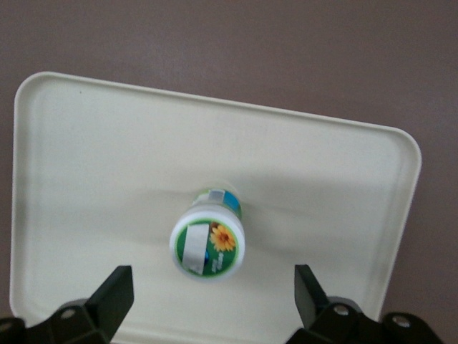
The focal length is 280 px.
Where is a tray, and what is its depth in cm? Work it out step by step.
Location: (86, 165)
Endpoints: (13, 196), (396, 257)
Size in pixels = sqrt((396 - 13)^2 + (257 - 196)^2) = 388 px
True size: about 39.3 cm
Distance = focal length * true size / size in pixels = 280 * 39.3 / 388 = 28.4 cm
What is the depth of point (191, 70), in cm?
25.9
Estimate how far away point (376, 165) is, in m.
0.268
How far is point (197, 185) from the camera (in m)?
0.275
